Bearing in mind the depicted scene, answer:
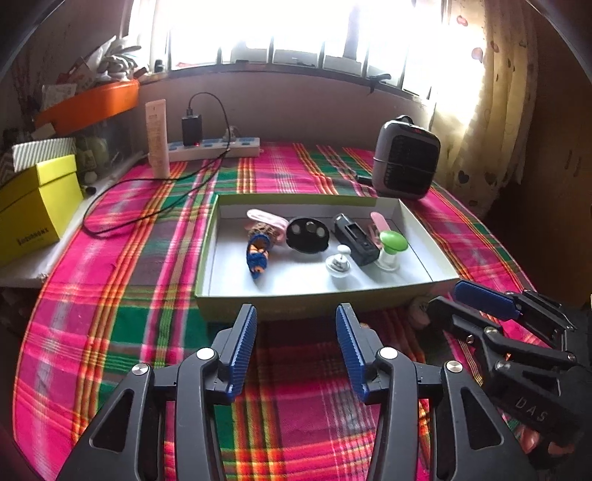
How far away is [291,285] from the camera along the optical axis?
207mm

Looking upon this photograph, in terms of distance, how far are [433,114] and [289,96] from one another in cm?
47.9

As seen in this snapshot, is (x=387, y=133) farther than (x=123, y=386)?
Yes

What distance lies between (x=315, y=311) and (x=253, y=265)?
0.231 ft

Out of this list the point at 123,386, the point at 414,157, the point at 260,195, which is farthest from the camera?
the point at 414,157

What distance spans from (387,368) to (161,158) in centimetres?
42.1

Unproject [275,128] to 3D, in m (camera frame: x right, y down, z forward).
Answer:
(-0.057, -0.338, 0.564)

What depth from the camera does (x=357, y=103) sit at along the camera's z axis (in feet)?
1.808

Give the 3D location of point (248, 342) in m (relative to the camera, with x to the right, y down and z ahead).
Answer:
(-0.022, 0.042, 0.097)

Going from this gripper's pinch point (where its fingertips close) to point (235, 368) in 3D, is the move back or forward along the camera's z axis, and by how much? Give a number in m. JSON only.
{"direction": "back", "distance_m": 0.057}

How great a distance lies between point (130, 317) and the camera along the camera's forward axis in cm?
15.9

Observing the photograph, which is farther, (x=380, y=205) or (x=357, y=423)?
(x=380, y=205)

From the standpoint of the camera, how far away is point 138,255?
0.697 feet

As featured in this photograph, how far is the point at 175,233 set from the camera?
246 millimetres

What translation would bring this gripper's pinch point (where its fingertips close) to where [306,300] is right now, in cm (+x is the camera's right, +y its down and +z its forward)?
(0.7, 0.0, 3.0)

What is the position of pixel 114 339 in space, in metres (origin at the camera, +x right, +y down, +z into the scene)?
(-0.156, 0.075, 0.139)

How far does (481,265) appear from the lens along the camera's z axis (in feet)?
0.864

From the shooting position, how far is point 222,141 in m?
0.449

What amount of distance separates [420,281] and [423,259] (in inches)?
1.37

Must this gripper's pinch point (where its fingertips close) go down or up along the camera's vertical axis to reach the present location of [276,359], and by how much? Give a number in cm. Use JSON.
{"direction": "down", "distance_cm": 4.5}

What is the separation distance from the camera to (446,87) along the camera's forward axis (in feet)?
1.639

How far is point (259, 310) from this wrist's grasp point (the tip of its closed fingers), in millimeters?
42

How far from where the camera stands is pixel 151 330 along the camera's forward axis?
15.5 centimetres

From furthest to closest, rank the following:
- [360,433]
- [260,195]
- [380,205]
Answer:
[380,205] → [260,195] → [360,433]

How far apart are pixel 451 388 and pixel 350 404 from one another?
0.102 meters

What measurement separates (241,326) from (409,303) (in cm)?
16.2

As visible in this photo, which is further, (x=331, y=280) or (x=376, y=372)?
(x=331, y=280)
